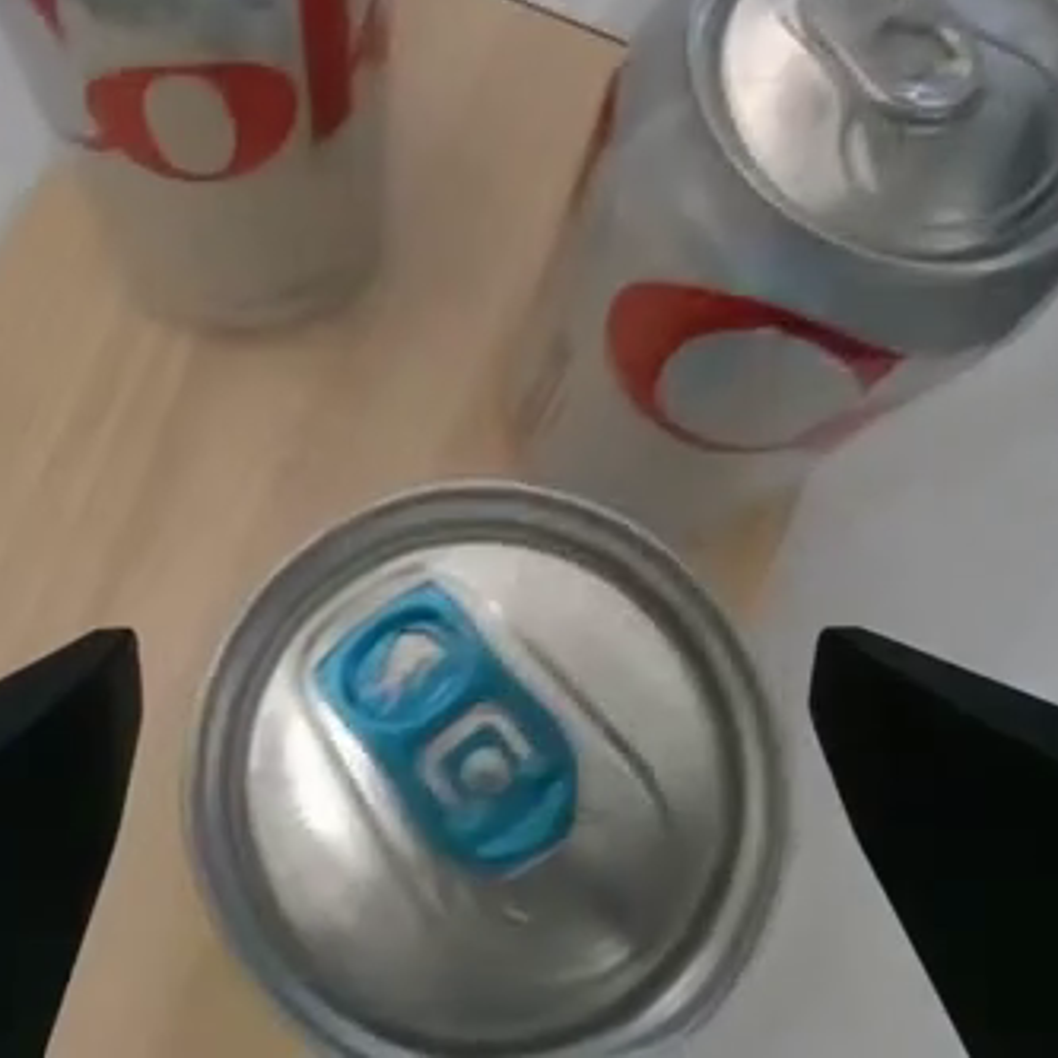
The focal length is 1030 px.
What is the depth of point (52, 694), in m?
0.087
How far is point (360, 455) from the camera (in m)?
0.246
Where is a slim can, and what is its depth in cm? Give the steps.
Location: (865, 141)
Endpoints: (602, 122), (1025, 319)
Size in the image = sqrt((1025 - 602)^2 + (319 - 122)^2) = 467 px
Physical size: about 6.1 cm
Depth = focal length * physical size / size in the image = 1030 * 6.1 / 467 = 13.5 cm
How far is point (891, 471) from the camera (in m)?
0.297
